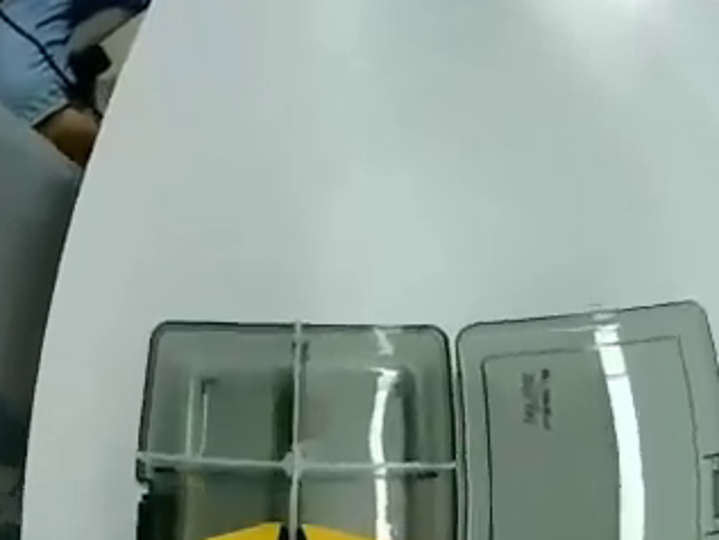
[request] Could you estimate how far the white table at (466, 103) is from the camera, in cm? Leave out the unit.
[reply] 31.8
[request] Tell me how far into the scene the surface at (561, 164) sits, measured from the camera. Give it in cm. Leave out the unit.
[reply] 30.2
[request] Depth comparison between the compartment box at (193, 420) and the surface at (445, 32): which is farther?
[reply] surface at (445, 32)
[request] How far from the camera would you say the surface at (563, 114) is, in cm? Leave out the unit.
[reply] 32.8
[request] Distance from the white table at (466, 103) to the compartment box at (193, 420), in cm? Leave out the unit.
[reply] 26.7
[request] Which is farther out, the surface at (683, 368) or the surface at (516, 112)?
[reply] surface at (516, 112)
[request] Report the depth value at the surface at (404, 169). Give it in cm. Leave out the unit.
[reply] 28.2
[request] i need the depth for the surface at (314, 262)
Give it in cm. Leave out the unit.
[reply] 24.6
